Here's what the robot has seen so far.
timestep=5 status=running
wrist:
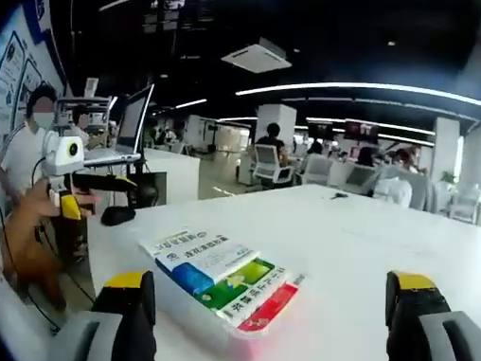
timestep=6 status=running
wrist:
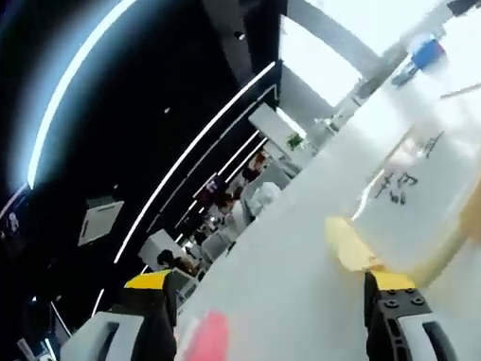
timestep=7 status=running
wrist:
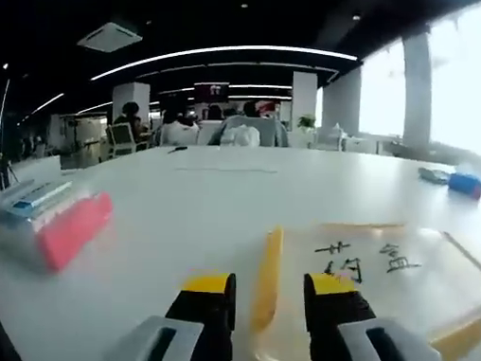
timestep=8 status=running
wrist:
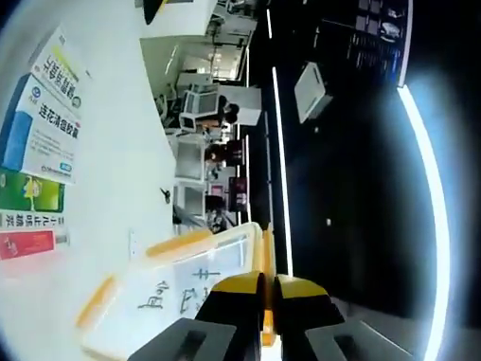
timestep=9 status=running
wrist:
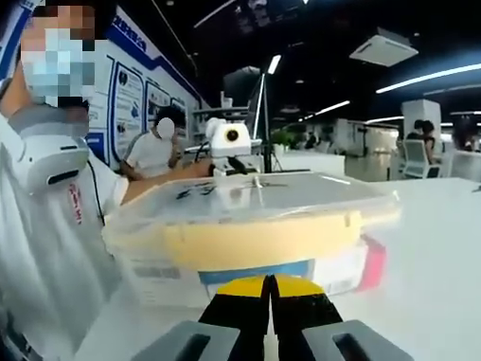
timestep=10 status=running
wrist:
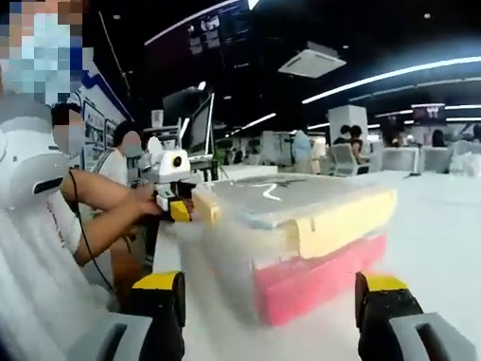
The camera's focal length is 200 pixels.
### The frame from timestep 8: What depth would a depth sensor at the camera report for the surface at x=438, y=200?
~1.02 meters

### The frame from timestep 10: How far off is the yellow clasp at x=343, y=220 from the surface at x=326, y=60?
~3.75 meters

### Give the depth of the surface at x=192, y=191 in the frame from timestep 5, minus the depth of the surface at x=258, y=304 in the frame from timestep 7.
2.05 meters

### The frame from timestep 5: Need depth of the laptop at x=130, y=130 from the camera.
~0.66 meters

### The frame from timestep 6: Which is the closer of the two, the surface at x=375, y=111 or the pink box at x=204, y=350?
the pink box at x=204, y=350

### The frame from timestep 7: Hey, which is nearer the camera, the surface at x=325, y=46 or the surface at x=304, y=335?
the surface at x=304, y=335

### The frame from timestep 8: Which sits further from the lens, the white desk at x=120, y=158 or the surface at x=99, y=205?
the white desk at x=120, y=158

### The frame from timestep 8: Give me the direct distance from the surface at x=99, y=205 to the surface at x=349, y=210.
~2.83 meters

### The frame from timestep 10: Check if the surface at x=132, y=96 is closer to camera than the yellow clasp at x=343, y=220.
no

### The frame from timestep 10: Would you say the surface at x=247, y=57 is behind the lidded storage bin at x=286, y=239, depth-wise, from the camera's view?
yes

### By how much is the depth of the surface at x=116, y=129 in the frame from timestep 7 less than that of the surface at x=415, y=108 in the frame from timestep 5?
1.00 meters

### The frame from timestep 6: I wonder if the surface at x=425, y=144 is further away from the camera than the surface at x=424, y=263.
yes

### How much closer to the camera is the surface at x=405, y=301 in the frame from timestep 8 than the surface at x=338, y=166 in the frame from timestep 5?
1.26 meters

